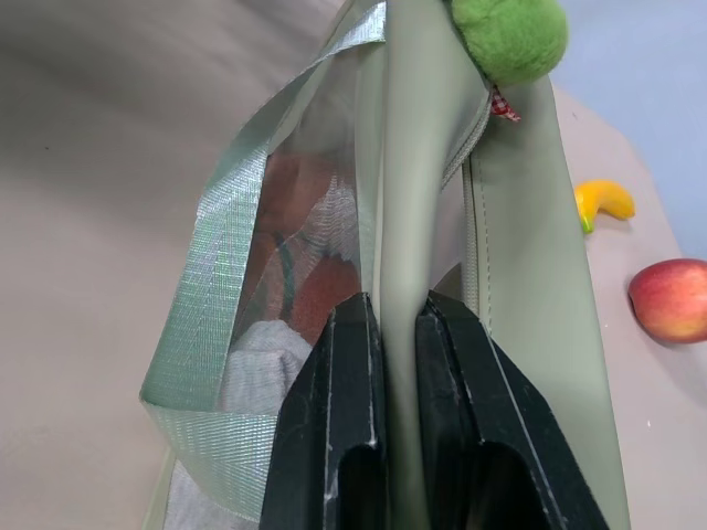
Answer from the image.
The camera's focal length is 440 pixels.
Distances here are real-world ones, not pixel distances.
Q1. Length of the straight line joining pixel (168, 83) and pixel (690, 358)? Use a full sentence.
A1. A straight line from pixel (168, 83) to pixel (690, 358) would be 0.533 meters long.

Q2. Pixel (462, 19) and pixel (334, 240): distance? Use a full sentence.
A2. The distance of pixel (462, 19) from pixel (334, 240) is about 0.078 meters.

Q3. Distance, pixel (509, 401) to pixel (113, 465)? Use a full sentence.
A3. The distance of pixel (509, 401) from pixel (113, 465) is about 0.164 meters.

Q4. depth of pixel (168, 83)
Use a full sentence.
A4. The camera is separated from pixel (168, 83) by 0.278 meters.

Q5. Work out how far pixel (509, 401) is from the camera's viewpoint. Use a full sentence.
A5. The picture puts pixel (509, 401) at a depth of 0.063 meters.

